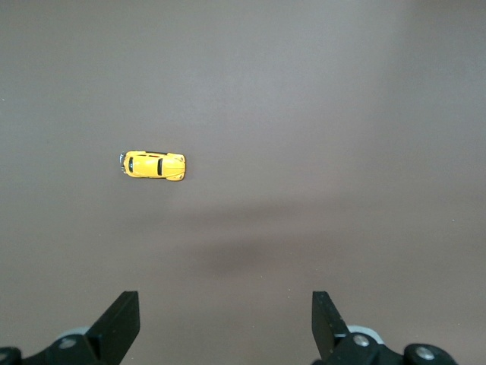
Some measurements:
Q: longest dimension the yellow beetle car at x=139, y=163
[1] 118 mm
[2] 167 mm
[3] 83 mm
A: [1]
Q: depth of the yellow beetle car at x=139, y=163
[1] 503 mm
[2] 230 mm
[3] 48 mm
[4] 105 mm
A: [1]
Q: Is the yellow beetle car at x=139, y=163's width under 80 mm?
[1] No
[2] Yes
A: [2]
